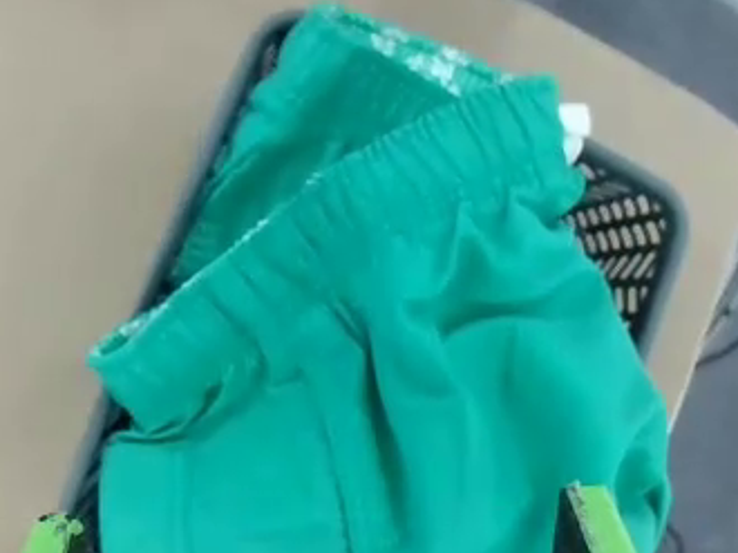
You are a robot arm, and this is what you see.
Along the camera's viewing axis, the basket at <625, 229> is 16 in out.
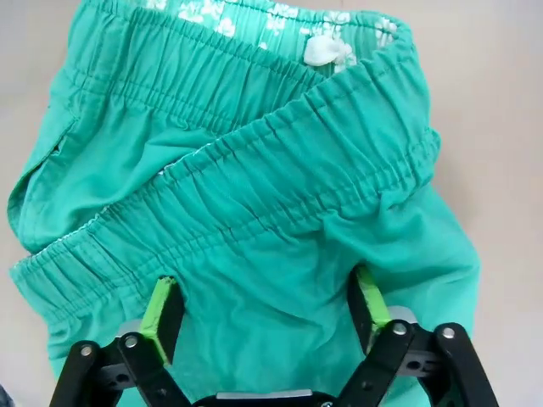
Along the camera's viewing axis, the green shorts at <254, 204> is 4 in out.
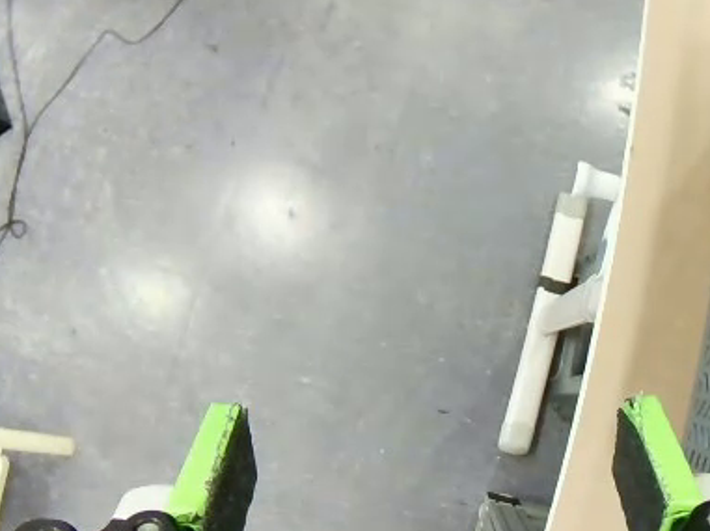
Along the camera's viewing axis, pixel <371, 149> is 53 in out.
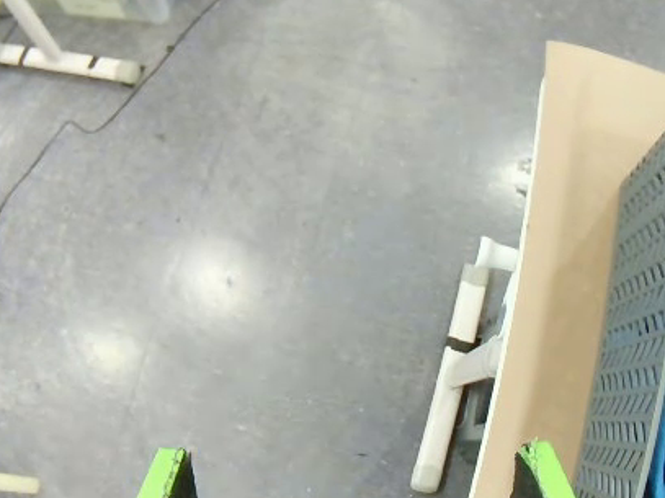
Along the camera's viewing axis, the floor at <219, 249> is 53 in out.
